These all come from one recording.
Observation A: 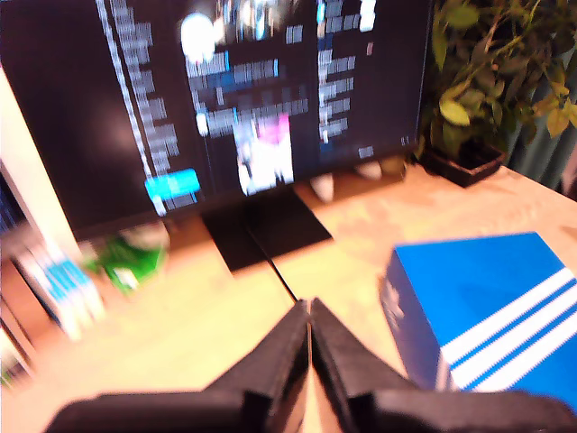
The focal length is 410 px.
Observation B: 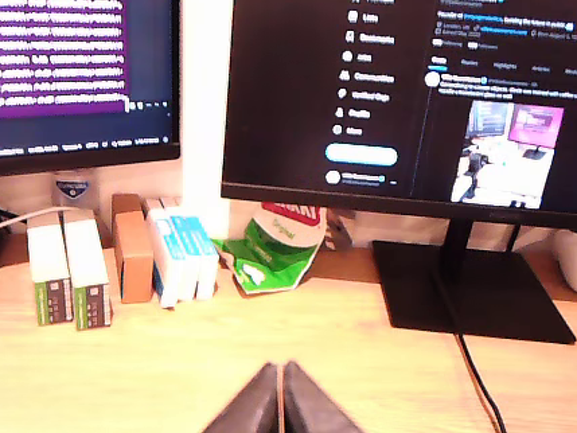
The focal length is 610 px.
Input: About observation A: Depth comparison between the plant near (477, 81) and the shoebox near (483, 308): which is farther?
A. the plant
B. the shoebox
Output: A. the plant
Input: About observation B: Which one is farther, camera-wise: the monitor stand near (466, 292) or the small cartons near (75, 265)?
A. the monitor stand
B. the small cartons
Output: A. the monitor stand
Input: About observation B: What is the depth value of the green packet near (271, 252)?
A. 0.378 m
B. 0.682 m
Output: B. 0.682 m
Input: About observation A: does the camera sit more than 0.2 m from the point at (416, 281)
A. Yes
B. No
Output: A. Yes
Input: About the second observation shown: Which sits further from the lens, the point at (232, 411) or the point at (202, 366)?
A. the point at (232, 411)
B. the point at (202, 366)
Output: B. the point at (202, 366)
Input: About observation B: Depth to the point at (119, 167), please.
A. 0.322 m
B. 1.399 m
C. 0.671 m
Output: C. 0.671 m
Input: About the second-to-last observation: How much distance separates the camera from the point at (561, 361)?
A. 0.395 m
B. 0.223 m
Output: A. 0.395 m
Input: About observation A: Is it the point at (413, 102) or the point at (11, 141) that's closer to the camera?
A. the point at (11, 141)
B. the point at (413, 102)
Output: A. the point at (11, 141)
